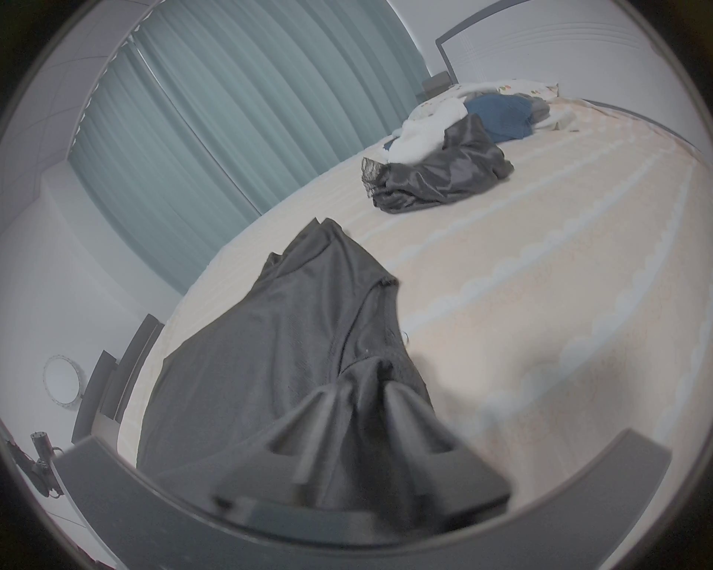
Next: the spot at <365, 324> or the spot at <337, 225>, which is closer to the camera?
Answer: spot at <365, 324>
Quick check: how far is the spot at <312, 339> from the spot at <337, 225>, in cm? Roughly is fine. Number only.
Answer: 17
What's the straight distance from the spot at <395, 309> over to the spot at <253, 152>, in cm? Roughly is fine. Number only.
Answer: 159
Which one's further back, the spot at <442, 252> or the spot at <253, 152>?
Answer: spot at <253, 152>
Let me know the depth of the spot at <395, 309>. Answer in cm. Roughly is fine. Number only.
Answer: 15
What's the depth of the spot at <312, 339> in this frame, in cm? Roughly is fine. Number only.
Answer: 16
